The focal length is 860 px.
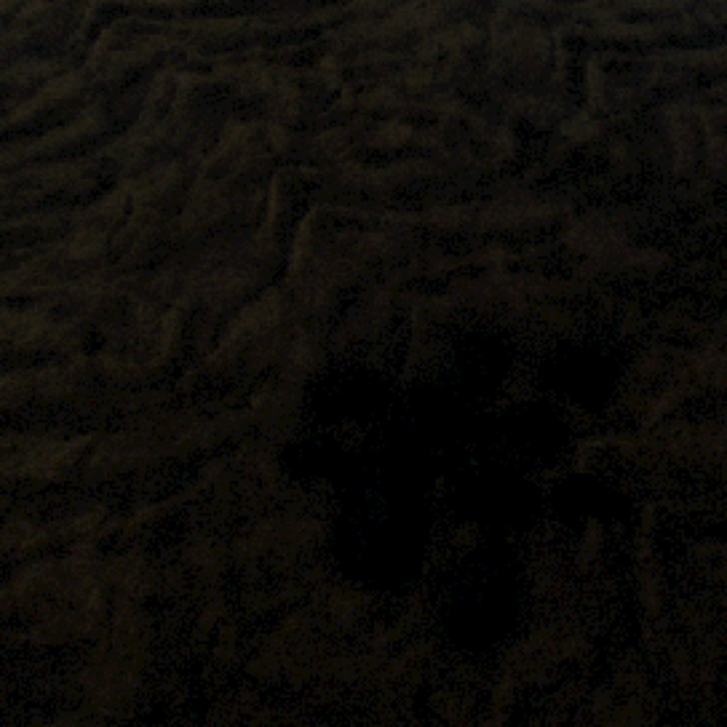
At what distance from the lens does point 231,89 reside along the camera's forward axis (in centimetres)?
321

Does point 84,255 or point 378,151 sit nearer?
point 84,255

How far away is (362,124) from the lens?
3071 mm

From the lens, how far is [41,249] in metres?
2.75

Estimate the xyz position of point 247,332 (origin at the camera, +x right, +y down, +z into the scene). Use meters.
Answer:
(-0.34, -0.11, 2.55)

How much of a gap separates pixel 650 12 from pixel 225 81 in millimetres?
1848

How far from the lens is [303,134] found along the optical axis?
307 centimetres

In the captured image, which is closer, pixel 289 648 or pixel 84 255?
pixel 289 648

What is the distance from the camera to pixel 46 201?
9.50 ft

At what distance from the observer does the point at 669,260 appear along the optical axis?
2.64 m

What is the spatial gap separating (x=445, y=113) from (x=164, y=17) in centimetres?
132

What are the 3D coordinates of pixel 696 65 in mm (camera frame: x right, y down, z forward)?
(1332, -1199, 3220)

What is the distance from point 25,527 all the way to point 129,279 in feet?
2.61

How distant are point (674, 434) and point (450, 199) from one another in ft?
3.64

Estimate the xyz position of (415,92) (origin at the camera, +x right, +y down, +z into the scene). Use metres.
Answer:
(0.20, -1.06, 3.18)

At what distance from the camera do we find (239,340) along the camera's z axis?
255 cm

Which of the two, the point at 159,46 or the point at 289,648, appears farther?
the point at 159,46

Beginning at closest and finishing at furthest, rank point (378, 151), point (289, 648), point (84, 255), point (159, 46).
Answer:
1. point (289, 648)
2. point (84, 255)
3. point (378, 151)
4. point (159, 46)

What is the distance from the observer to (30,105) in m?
3.14

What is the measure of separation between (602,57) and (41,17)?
2.35 m

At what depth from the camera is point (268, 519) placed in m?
2.27

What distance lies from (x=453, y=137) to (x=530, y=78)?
19.7 inches

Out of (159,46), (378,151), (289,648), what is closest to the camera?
(289,648)
